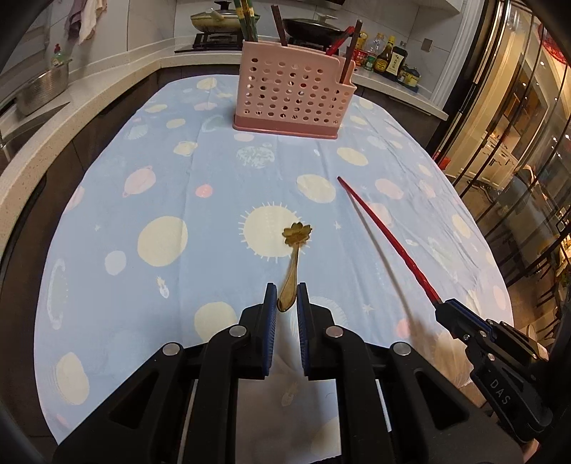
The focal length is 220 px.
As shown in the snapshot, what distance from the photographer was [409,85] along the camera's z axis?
0.89 meters

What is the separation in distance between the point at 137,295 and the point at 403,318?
238 mm

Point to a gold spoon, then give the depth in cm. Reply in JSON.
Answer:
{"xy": [294, 255], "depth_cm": 19.8}

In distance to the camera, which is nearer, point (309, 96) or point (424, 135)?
point (309, 96)

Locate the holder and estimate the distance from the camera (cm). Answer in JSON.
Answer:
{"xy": [293, 96], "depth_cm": 28.2}

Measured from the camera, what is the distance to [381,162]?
1.133 feet

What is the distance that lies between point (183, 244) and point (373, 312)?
182 millimetres

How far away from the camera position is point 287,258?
195 mm

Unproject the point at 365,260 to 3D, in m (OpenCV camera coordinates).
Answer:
(0.081, 0.029, 0.212)

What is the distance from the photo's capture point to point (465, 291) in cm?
21.3

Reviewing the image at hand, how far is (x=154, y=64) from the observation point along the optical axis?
1.514ft

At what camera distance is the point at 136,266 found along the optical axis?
6.21 inches

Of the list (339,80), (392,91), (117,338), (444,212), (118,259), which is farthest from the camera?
(392,91)

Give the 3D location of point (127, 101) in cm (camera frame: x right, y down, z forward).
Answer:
(-42.0, -34.4, 38.8)

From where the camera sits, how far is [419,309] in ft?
0.61

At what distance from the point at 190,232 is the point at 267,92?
0.23 m

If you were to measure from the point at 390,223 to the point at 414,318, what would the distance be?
122mm

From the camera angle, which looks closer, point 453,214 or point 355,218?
point 355,218

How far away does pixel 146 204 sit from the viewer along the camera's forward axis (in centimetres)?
19.8

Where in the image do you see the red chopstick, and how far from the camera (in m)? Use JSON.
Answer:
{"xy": [385, 232], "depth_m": 0.233}
